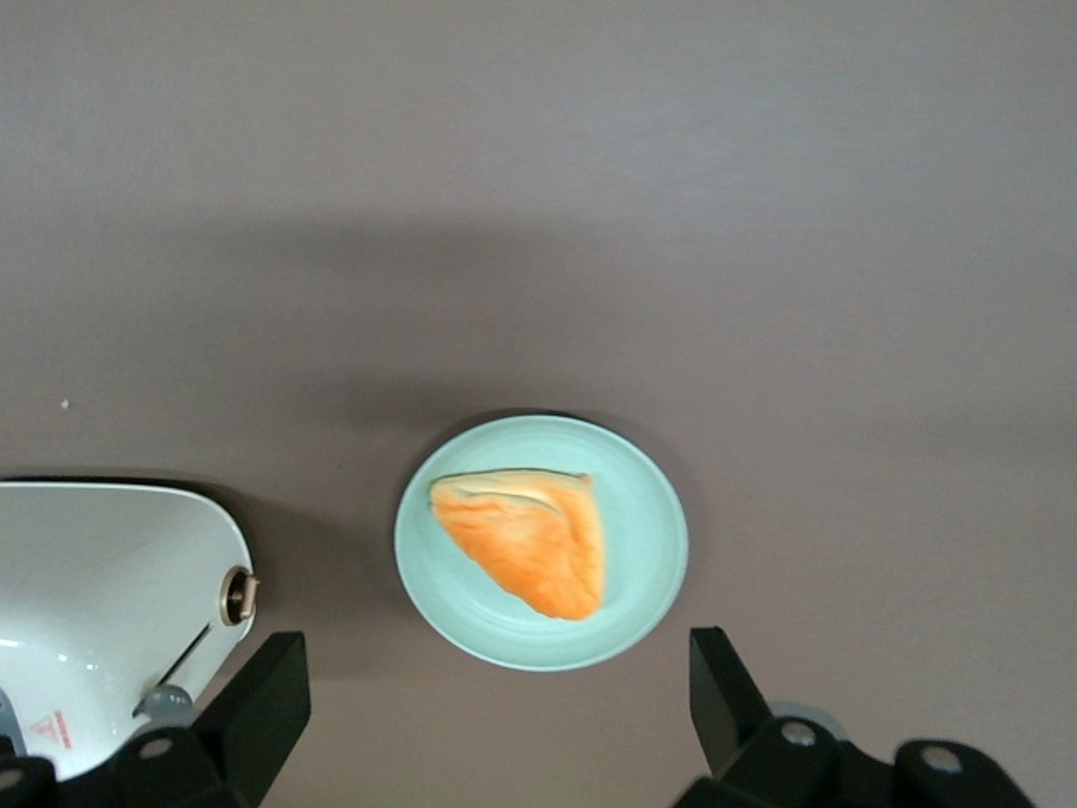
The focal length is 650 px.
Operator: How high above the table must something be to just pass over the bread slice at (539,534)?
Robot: 48 millimetres.
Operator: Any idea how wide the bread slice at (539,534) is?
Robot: 99 millimetres.
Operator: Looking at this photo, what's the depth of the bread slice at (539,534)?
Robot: 419 millimetres.
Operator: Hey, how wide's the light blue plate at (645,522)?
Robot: 203 millimetres.
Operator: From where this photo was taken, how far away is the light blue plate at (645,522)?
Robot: 455 millimetres.
